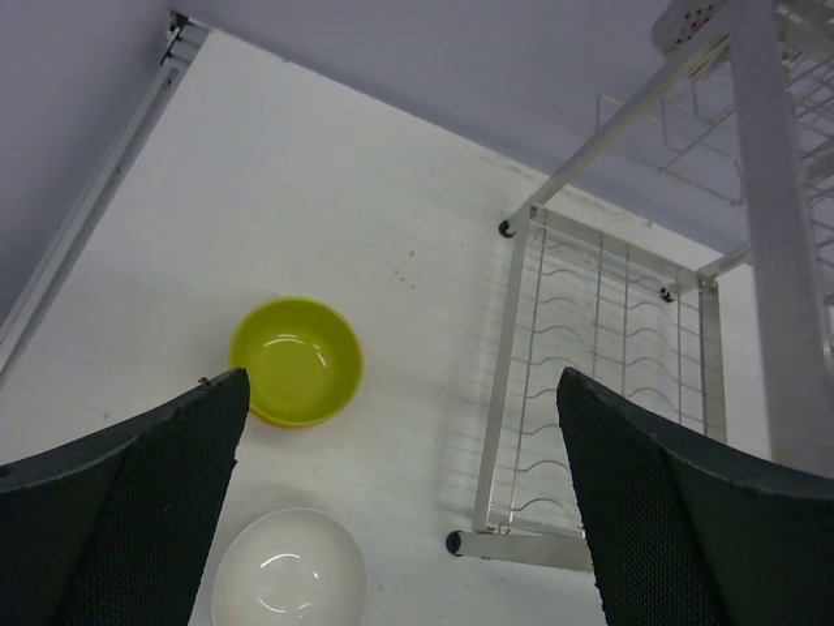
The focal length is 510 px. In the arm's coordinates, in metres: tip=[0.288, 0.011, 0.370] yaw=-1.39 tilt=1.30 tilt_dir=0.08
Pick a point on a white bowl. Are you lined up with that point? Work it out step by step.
White bowl: pixel (293, 567)
Going straight down, the gripper lands at: (276, 504)
Error right in the image ≈ 0.020 m
Error up in the image ≈ -0.051 m
Image right, in the arm's axes = (cos(yaw), sin(yaw)) = (cos(-1.39), sin(-1.39)) = (0.180, -0.984)
Image up, in the arm's axes = (-sin(yaw), cos(yaw)) = (0.984, 0.180)
Move = error right × image right + error up × image up = 0.020 × (0.180, -0.984) + (-0.051) × (0.984, 0.180) = (-0.047, -0.029) m
New position = tip + move = (0.288, 0.011) + (-0.047, -0.029) = (0.241, -0.018) m
Length of the move = √((-0.047)² + (-0.029)²) = 0.055 m
Lined up (within 0.02 m)? 0.055 ≥ 0.02, so no
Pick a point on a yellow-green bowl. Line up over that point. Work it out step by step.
Yellow-green bowl: pixel (300, 351)
Going straight down, the gripper lands at: (276, 504)
Error right in the image ≈ 0.002 m
Error up in the image ≈ 0.132 m
Image right, in the arm's axes = (cos(yaw), sin(yaw)) = (cos(-1.39), sin(-1.39)) = (0.180, -0.984)
Image up, in the arm's axes = (-sin(yaw), cos(yaw)) = (0.984, 0.180)
Move = error right × image right + error up × image up = 0.002 × (0.180, -0.984) + 0.132 × (0.984, 0.180) = (0.130, 0.022) m
New position = tip + move = (0.288, 0.011) + (0.130, 0.022) = (0.418, 0.033) m
Length of the move = √(0.130² + 0.022²) = 0.132 m
Lined up to begin with (within 0.02 m)? 0.132 ≥ 0.02, so no
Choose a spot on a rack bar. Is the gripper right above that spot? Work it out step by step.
Rack bar: pixel (791, 320)
Going straight down, the gripper lands at: (276, 504)
Error right in the image ≈ 0.196 m
Error up in the image ≈ 0.059 m
Image right, in the arm's axes = (cos(yaw), sin(yaw)) = (cos(-1.39), sin(-1.39)) = (0.180, -0.984)
Image up, in the arm's axes = (-sin(yaw), cos(yaw)) = (0.984, 0.180)
Move = error right × image right + error up × image up = 0.196 × (0.180, -0.984) + 0.059 × (0.984, 0.180) = (0.093, -0.182) m
New position = tip + move = (0.288, 0.011) + (0.093, -0.182) = (0.381, -0.171) m
Length of the move = √(0.093² + (-0.182)²) = 0.204 m
Lined up (within 0.02 m)? 0.204 ≥ 0.02, so no
